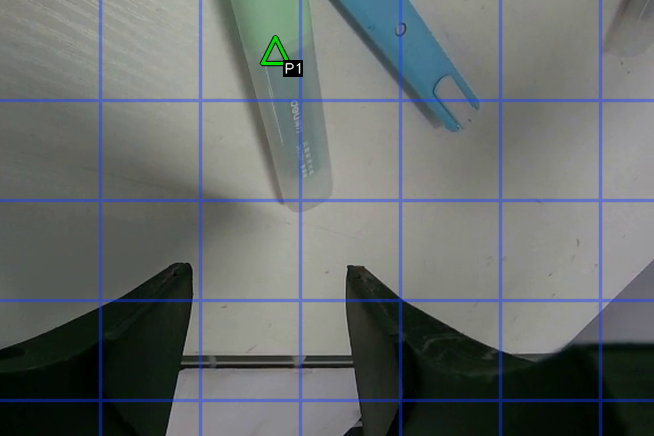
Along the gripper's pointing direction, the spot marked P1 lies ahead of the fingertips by 49 mm.
